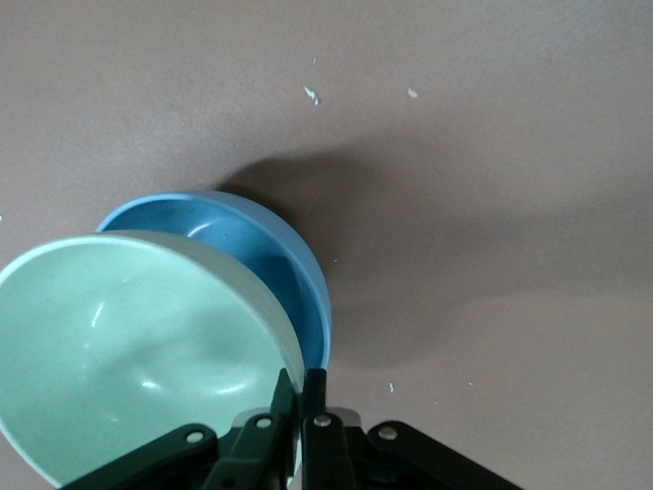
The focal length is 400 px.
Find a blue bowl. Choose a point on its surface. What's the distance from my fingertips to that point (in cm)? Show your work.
Where the fingertips would meet: pixel (303, 390), depth: about 16.4 cm
Blue bowl: pixel (263, 247), depth: about 22.8 cm
Ahead = object depth - fingertip depth = 22.8 - 16.4 = 6.4 cm
Right of the fingertips: about -2.7 cm
Down from the fingertips: about -5.9 cm
Straight-line distance = sqrt(ahead^2 + right^2 + down^2) = sqrt(6.4^2 + (-2.7)^2 + (-5.9)^2) = 9.1 cm
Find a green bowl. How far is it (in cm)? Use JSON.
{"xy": [139, 334], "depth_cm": 19.3}
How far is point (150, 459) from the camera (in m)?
0.100
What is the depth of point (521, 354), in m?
0.224
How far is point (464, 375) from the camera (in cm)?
23.9
